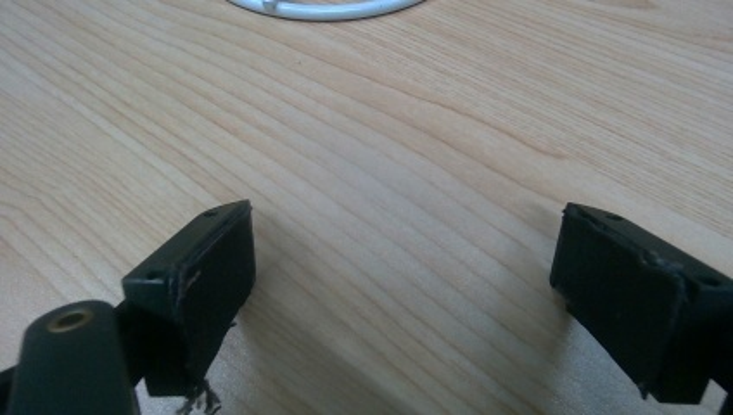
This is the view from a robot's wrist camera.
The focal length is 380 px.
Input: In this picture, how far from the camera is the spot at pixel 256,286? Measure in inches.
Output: Approx. 4.0 in.
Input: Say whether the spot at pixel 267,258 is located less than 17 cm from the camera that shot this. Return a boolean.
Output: True
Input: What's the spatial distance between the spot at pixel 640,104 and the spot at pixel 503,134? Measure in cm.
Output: Approx. 5.3 cm.
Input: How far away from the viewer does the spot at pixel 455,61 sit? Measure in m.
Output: Approx. 0.141 m.
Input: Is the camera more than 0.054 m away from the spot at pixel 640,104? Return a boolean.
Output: True
